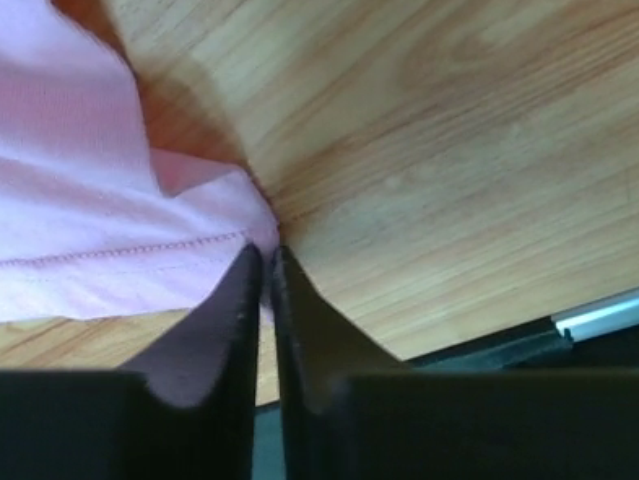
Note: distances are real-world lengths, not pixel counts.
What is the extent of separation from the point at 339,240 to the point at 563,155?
51 mm

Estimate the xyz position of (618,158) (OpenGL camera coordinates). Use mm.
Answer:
(55, 15, -118)

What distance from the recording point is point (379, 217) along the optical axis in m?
0.137

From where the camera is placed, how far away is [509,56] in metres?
0.104

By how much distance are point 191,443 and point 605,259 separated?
0.381 ft

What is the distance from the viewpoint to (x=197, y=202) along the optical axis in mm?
137

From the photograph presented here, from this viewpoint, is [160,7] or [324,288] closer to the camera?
[160,7]

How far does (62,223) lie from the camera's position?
0.148 meters

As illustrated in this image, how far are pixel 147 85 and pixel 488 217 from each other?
7.4 cm

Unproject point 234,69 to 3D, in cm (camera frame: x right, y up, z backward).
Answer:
(-1.5, 3.1, -11.1)

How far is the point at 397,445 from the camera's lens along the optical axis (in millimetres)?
34

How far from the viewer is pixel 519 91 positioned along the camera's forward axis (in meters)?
0.109

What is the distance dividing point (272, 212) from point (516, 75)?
0.192 feet

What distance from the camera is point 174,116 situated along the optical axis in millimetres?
121

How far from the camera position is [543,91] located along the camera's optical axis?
0.357 ft

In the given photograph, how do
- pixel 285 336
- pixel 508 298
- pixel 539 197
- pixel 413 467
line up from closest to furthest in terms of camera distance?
1. pixel 413 467
2. pixel 285 336
3. pixel 539 197
4. pixel 508 298

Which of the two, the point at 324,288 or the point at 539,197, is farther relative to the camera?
the point at 324,288

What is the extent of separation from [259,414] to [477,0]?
6.01 inches

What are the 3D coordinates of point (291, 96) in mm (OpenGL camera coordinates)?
(-5, 27, -115)

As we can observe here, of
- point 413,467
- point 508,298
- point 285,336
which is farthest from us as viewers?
point 508,298

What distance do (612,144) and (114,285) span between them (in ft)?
0.398

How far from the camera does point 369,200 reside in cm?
13.4

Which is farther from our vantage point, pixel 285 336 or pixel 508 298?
pixel 508 298
